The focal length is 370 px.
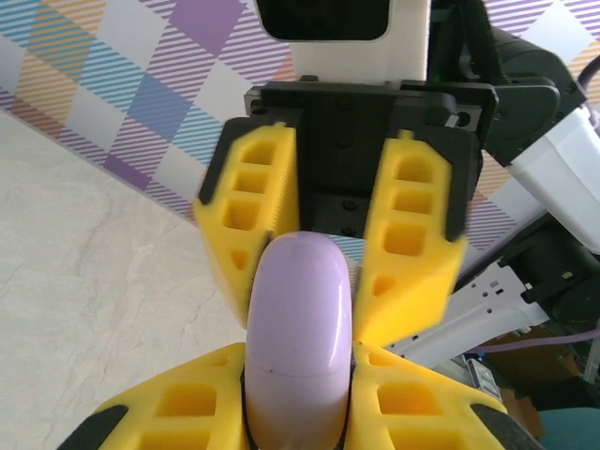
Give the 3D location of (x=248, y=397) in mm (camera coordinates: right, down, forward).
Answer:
(-8, 31, 66)

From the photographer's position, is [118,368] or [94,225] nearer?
[118,368]

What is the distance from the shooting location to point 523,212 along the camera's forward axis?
687 mm

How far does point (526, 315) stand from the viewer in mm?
366

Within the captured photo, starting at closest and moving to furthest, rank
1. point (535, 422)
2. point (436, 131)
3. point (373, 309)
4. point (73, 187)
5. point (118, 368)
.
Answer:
1. point (373, 309)
2. point (436, 131)
3. point (118, 368)
4. point (73, 187)
5. point (535, 422)

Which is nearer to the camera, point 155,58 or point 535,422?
point 155,58

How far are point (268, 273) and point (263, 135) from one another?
2.58 inches

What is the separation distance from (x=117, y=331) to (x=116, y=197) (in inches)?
9.63

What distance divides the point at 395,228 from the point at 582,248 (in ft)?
1.187

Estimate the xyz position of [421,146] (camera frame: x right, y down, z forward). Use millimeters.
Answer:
(38, -24, 110)

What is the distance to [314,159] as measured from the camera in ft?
0.497

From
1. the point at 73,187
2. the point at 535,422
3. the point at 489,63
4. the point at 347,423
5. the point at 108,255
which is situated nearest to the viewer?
the point at 347,423

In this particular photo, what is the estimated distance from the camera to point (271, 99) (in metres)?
0.140

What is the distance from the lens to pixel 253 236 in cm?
10.3

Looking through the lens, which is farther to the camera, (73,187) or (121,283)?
(73,187)

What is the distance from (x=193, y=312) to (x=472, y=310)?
36.8cm

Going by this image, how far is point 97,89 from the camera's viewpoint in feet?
2.049

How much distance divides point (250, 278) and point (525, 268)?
0.383m

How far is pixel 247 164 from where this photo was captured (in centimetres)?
11.7

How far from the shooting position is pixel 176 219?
648mm

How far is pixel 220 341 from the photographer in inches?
20.69

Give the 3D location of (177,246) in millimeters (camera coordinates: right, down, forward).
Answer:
(-192, 33, 605)

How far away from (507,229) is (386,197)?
2.356 ft
